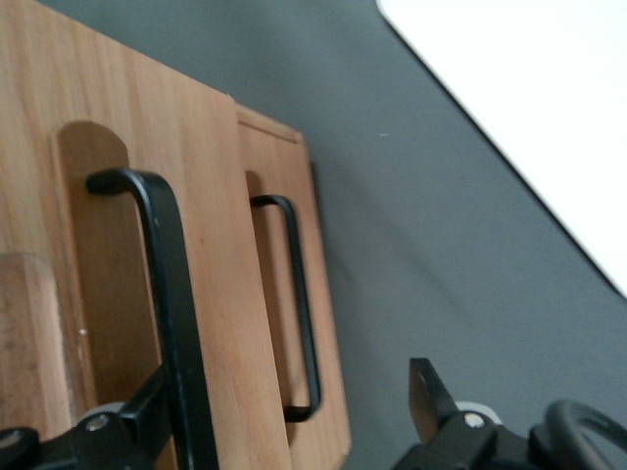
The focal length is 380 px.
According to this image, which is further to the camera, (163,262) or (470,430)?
(163,262)

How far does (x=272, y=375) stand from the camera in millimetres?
228

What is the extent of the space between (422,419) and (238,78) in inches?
16.61

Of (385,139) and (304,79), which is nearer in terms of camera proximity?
(385,139)

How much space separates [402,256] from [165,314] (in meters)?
0.286

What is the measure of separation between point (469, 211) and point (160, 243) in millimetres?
296

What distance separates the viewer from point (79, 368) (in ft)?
0.428

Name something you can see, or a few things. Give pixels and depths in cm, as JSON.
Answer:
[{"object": "handle", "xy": [169, 284], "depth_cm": 12.1}]

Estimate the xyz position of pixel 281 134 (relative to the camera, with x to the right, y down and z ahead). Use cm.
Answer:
(-3.5, -9.8, 36.6)

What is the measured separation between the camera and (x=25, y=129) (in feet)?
0.428

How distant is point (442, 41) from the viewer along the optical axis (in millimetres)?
346

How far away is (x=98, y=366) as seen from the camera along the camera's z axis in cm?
13.6

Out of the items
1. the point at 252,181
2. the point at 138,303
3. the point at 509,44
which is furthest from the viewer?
the point at 509,44

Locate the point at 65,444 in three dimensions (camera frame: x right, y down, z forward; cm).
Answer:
(-6.4, 5.3, 9.5)

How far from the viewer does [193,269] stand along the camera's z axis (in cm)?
18.5

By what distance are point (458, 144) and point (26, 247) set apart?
0.329m

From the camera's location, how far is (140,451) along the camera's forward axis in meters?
0.081

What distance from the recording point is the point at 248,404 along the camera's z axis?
0.666 ft
